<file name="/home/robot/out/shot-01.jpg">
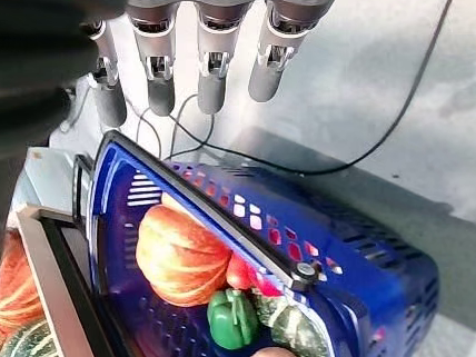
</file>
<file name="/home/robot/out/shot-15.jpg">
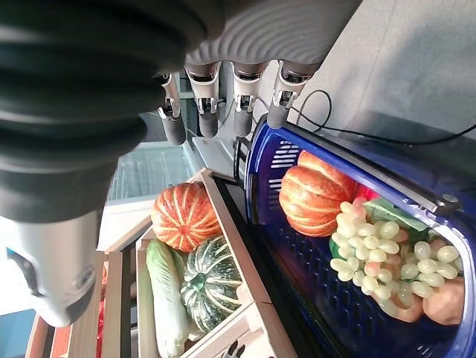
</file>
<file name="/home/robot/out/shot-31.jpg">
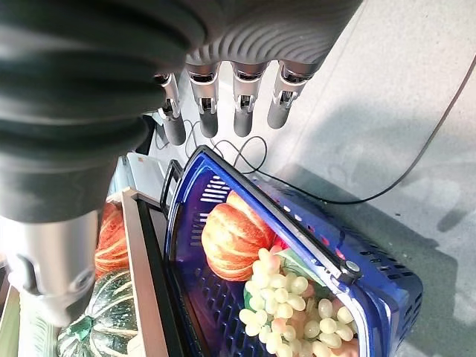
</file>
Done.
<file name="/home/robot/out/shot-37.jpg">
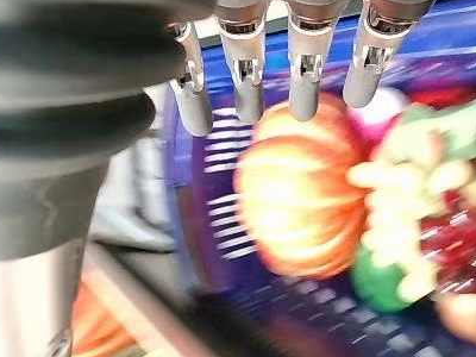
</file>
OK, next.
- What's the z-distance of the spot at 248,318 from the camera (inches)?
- approximately 15.8 in
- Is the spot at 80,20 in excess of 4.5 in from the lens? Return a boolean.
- false
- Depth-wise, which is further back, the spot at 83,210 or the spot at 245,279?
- the spot at 245,279
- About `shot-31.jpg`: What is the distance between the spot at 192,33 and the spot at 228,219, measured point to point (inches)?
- approximately 15.7 in
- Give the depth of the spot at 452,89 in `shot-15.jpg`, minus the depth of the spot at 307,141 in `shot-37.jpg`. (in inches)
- 4.9 in
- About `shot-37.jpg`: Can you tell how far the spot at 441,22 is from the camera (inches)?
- approximately 7.8 in
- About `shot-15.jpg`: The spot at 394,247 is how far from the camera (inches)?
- approximately 14.1 in
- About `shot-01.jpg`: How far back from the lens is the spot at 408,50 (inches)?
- approximately 22.3 in
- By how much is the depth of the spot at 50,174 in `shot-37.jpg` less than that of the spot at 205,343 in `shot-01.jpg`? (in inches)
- 18.0 in
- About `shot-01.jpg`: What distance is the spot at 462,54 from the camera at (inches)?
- approximately 20.6 in
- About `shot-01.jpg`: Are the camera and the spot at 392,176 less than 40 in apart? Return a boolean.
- true
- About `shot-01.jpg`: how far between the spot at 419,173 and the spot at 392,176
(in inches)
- approximately 1.3 in
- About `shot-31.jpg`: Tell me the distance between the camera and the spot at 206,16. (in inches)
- approximately 2.4 in
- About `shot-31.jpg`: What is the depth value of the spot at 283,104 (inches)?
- approximately 6.4 in
